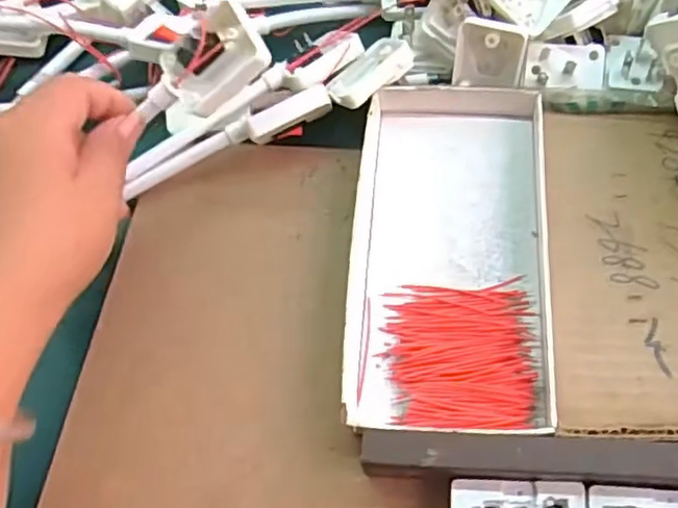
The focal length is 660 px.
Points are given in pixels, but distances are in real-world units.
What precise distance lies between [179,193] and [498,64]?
191mm

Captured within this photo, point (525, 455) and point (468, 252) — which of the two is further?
point (468, 252)

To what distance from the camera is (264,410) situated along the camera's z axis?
31.7 centimetres

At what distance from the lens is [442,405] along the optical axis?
0.292 meters

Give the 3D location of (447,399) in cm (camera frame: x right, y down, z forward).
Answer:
(4.9, 6.6, 29.3)

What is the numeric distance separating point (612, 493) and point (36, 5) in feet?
1.386

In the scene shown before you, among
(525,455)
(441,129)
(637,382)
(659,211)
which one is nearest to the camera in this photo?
(525,455)

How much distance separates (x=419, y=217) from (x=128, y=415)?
171 millimetres

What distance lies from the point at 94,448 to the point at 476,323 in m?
0.186

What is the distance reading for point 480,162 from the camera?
0.359m

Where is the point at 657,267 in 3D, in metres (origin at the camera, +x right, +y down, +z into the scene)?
(0.160, 0.007, 0.313)

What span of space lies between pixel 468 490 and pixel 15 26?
0.367 metres

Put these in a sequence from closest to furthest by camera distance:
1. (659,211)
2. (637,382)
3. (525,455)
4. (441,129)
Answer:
(525,455) < (637,382) < (659,211) < (441,129)

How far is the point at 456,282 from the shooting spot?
329mm

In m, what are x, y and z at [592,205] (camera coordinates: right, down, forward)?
(0.132, -0.025, 0.331)

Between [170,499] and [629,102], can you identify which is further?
[629,102]

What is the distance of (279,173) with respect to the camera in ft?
1.219

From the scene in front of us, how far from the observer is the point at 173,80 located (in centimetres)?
32.3

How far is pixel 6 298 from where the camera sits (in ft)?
0.895

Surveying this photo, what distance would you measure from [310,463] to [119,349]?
11.2cm

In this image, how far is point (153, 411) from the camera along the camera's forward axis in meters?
0.325

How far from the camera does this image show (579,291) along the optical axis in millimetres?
312
